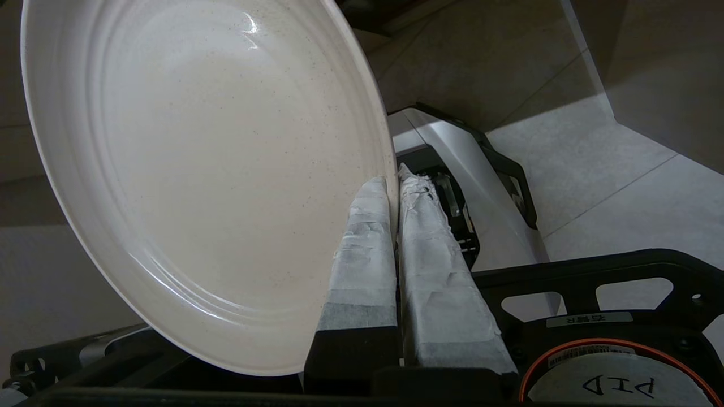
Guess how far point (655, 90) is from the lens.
51.5 cm
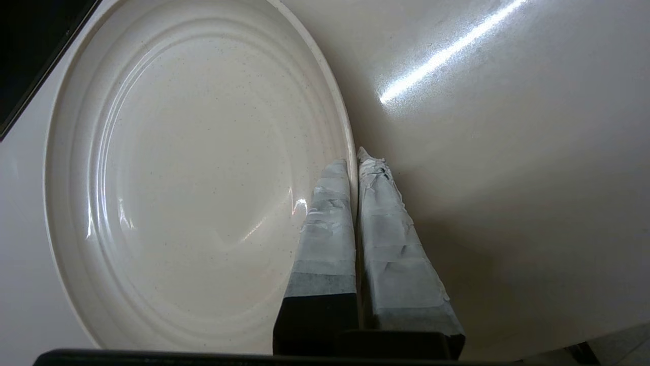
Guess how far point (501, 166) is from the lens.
13.5 cm
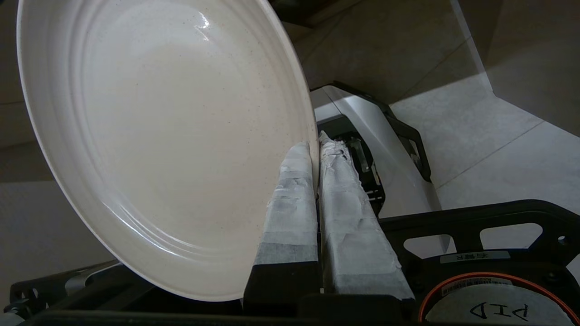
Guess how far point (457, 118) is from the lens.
91.8 cm
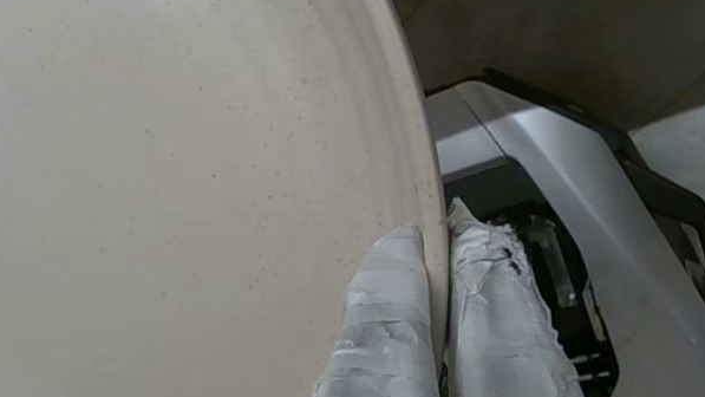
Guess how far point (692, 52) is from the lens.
92.8 cm
